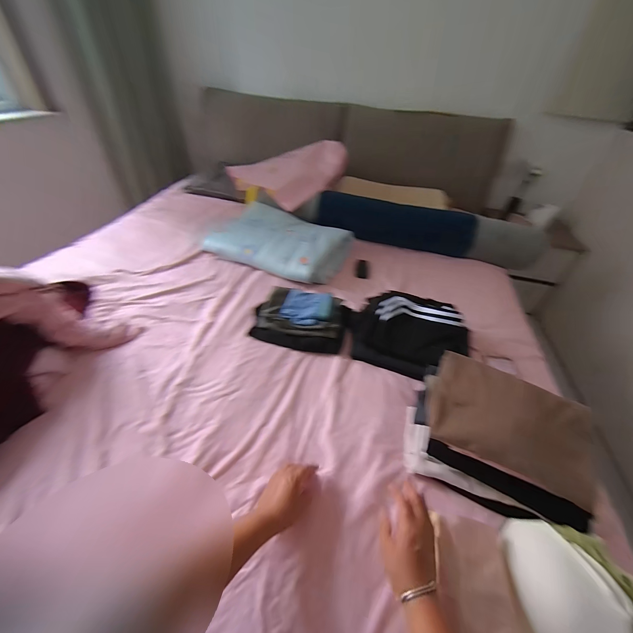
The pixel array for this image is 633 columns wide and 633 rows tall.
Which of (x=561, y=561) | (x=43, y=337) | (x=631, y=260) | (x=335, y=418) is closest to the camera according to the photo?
(x=561, y=561)

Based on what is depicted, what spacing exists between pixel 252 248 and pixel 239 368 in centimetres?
54.5

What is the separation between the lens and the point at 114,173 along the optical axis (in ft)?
5.881

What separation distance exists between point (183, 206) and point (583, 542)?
5.723 ft

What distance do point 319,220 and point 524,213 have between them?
1256 mm

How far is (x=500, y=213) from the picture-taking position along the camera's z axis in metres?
1.720

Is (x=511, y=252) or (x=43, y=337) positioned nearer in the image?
(x=43, y=337)

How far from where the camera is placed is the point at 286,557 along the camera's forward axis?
47.6 cm

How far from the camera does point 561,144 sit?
64.05 inches

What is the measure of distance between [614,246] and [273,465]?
196.0cm

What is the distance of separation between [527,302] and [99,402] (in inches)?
84.19

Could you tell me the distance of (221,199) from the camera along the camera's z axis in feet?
5.203

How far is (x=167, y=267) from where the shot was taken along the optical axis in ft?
3.614

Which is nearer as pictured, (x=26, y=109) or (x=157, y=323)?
(x=157, y=323)

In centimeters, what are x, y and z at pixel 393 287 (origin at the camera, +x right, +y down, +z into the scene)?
(30.0, -11.4, 110.5)

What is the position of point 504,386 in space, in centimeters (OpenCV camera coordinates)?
(36.0, 13.4, 54.2)

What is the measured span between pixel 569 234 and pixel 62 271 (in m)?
2.555

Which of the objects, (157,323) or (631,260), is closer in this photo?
(157,323)

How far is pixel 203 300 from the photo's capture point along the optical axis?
94.7 centimetres

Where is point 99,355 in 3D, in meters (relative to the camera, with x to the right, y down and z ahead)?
(-0.593, 0.108, 0.774)

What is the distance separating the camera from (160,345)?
794mm

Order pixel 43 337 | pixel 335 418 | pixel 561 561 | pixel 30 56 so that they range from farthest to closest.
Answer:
1. pixel 30 56
2. pixel 43 337
3. pixel 335 418
4. pixel 561 561

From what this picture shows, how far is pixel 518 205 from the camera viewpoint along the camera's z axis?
165.9 cm
